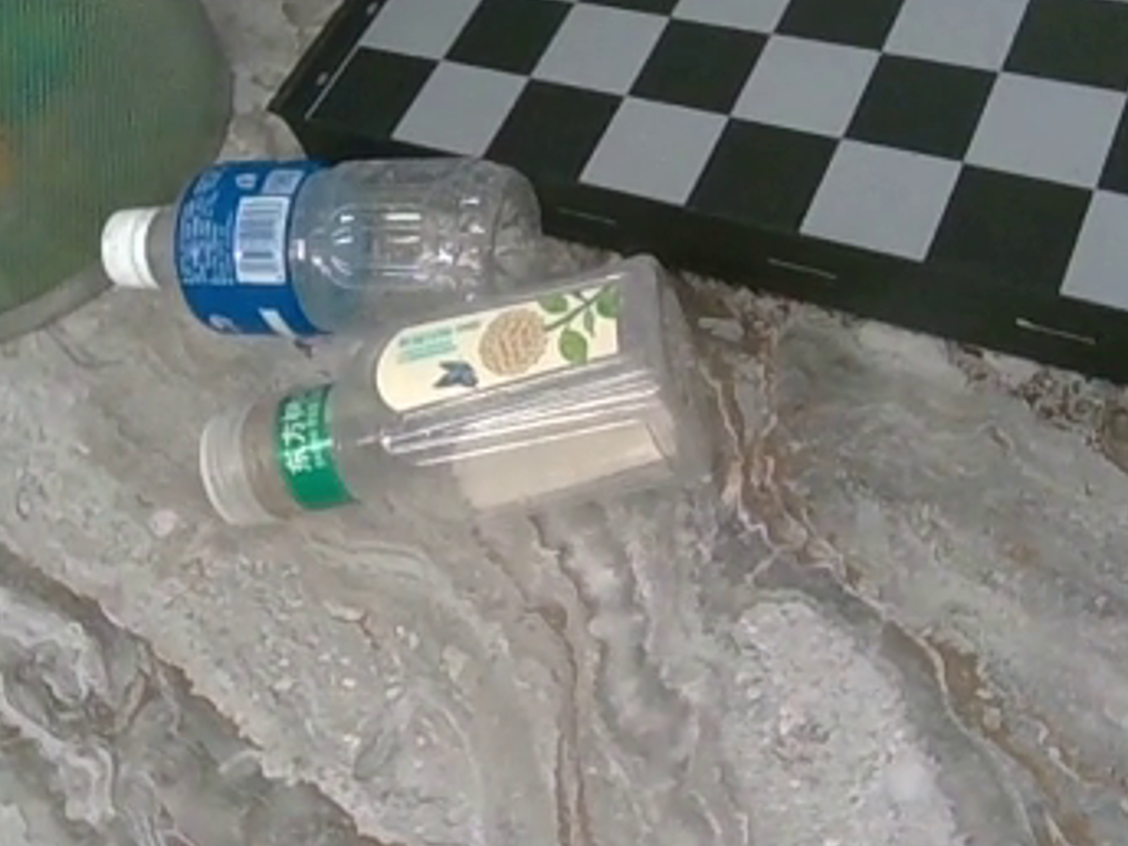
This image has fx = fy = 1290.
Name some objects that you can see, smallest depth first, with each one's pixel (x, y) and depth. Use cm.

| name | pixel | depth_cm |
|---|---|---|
| clear plastic bottle | [585, 388] | 36.8 |
| clear plastic bottle | [250, 247] | 43.9 |

